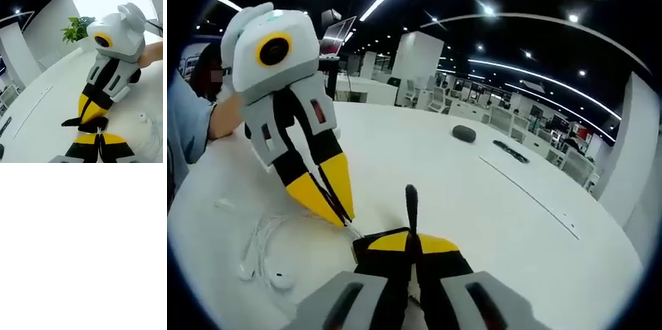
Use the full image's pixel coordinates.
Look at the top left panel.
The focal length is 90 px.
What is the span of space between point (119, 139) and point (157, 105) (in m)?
0.091

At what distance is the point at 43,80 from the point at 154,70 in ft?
2.112

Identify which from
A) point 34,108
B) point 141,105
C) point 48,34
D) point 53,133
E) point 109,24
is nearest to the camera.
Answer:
point 109,24

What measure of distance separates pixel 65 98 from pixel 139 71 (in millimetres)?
204

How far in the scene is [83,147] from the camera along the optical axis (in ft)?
0.226

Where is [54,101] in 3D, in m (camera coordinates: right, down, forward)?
(-0.087, 0.061, 0.282)

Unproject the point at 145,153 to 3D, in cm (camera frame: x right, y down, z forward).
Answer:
(7.0, 8.2, 6.4)

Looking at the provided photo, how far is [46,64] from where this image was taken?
4.237ft

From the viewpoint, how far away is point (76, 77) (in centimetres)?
35.7

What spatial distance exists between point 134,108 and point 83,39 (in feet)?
2.408

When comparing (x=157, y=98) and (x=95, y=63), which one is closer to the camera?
(x=157, y=98)

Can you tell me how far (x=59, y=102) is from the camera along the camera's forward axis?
0.262 m

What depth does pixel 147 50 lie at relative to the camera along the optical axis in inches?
5.87

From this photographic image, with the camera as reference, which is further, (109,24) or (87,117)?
(87,117)

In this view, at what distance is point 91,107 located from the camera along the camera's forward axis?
0.141m

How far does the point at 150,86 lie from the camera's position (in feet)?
0.479

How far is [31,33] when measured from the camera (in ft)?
9.375

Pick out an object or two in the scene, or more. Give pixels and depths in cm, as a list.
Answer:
- wired earphones (143,118): 10.5 cm
